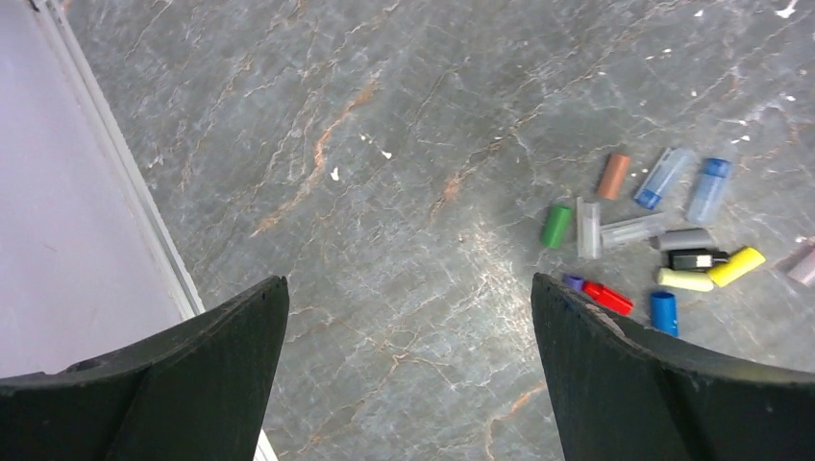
| lateral correction for the blue cap at 663,300 | right by 173 millimeters |
| the green cap at 558,211 offset left or right | right by 105 millimeters |
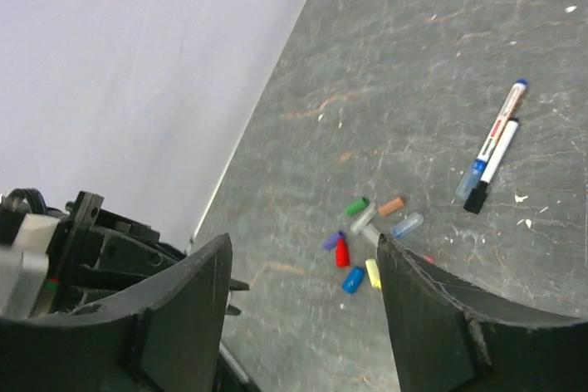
| lateral correction for the blue pen at 472,173 | right by 172 millimeters |
